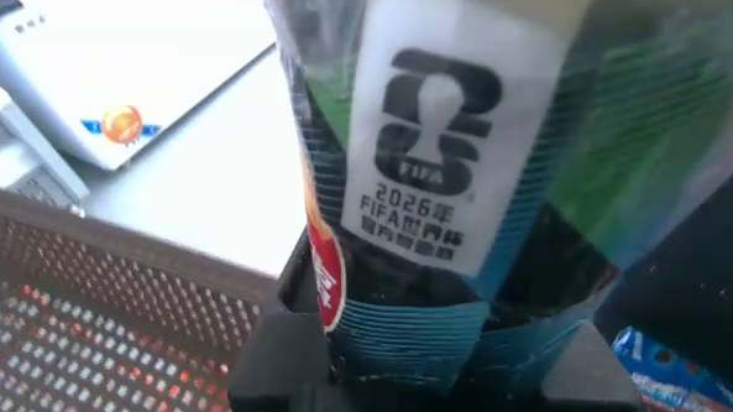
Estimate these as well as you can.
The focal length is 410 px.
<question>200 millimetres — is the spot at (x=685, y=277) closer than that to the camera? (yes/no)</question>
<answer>no</answer>
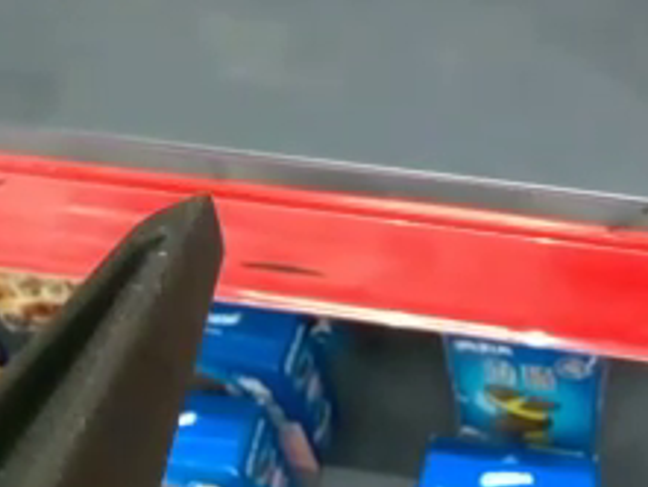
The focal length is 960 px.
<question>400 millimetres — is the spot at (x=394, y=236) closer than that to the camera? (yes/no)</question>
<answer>yes</answer>
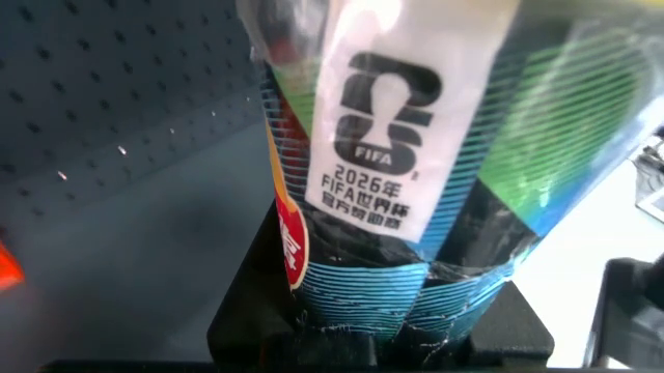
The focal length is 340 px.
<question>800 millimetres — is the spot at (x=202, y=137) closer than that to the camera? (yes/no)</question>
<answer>yes</answer>
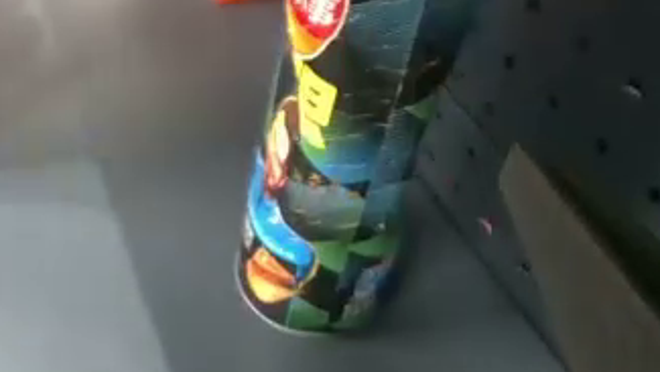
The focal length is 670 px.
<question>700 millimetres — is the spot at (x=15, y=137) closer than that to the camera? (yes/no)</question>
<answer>yes</answer>
